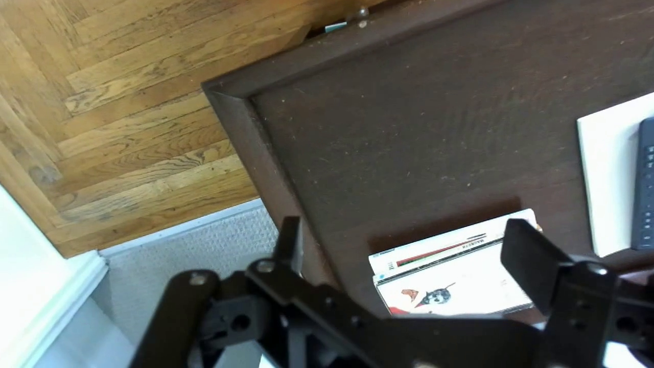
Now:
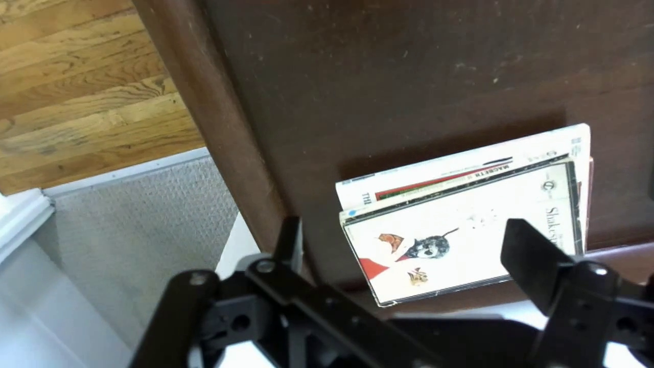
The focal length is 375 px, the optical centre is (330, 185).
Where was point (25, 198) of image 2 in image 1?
[86, 260]
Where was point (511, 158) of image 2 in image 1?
[484, 234]
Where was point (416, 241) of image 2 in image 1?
[427, 293]
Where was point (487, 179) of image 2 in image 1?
[470, 249]
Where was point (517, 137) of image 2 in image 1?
[487, 219]
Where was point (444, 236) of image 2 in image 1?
[446, 288]
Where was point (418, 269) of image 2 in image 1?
[430, 311]
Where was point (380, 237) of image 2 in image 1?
[402, 292]
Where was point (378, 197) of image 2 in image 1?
[398, 264]
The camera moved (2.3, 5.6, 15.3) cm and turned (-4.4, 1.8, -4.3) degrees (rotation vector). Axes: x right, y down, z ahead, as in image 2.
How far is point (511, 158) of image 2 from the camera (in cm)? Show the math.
Match in image 1: (484, 234)
Lens distortion: small
Without the rotation = (484, 234) rotated by (4.4, -1.8, 4.3) degrees = (466, 215)
Disparity in y = 215 − 158 = 57 px
Pixels from centre = 215 − 185 = 30 px
Depth = (focal length × move down − pixels from centre × move ahead) ÷ disparity = (375 × 5.6 − 30 × 15.3) ÷ 57 = (2100 − 459) ÷ 57 = 1641 ÷ 57 = 28.8 cm
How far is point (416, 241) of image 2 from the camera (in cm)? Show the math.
Match in image 1: (427, 293)
Lens distortion: small
Without the rotation = (427, 293) rotated by (4.4, -1.8, 4.3) degrees = (406, 268)
Disparity in y = 268 − 241 = 27 px
Pixels from centre = 268 − 185 = 83 px
Depth = (focal length × move down − pixels from centre × move ahead) ÷ disparity = (375 × 5.6 − 83 × 15.3) ÷ 27 = (2100 − 1269.9) ÷ 27 = 830.1 ÷ 27 = 30.7 cm
